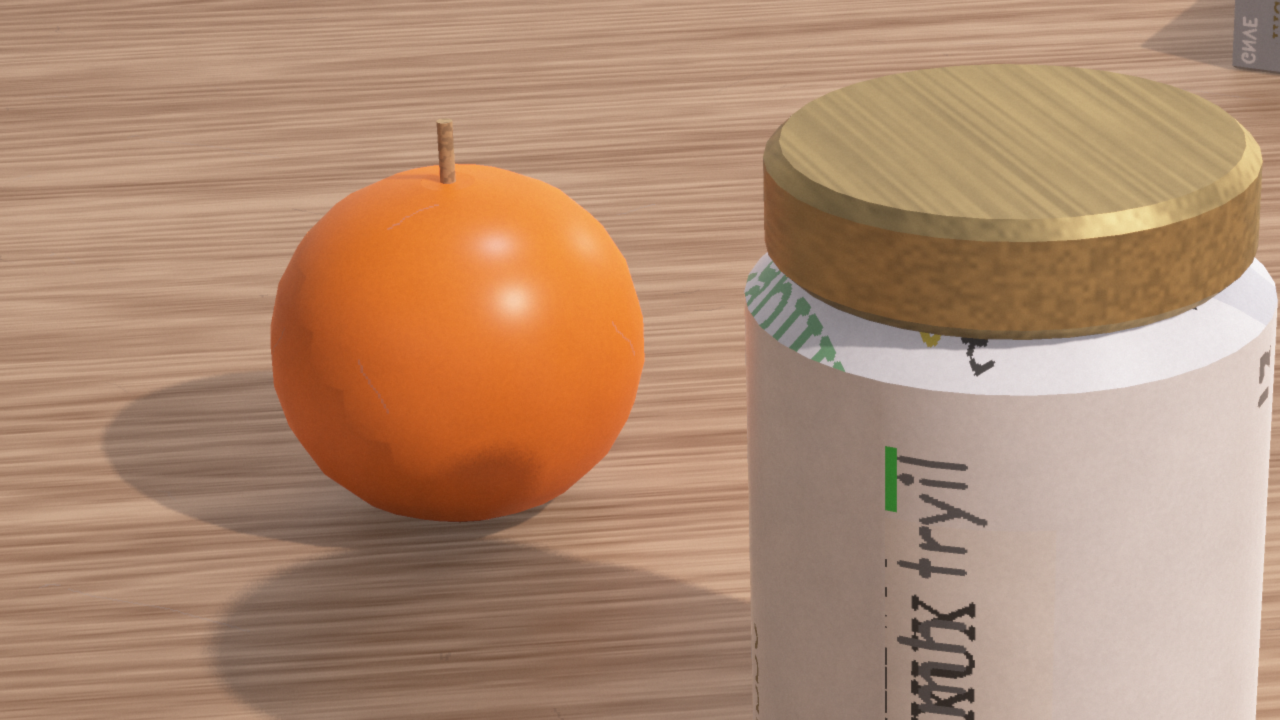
Question: Can you tell how far the surface at (405, 443) is from the camera?
Answer: ~48.4 centimeters

Question: Let me know the depth of the jar seen at (1008, 402).
Answer: ~36.2 centimeters

Question: What's the distance to the surface at (876, 390) from the camera position?
Answer: ~36.8 centimeters

Question: is the camera less than 30 centimeters away from the surface at (484, 330)
Write 1 for yes and 0 for no.
Answer: 0

Question: depth check: the surface at (1032, 590) vs the surface at (858, 72), which is farther
Answer: The surface at (858, 72)

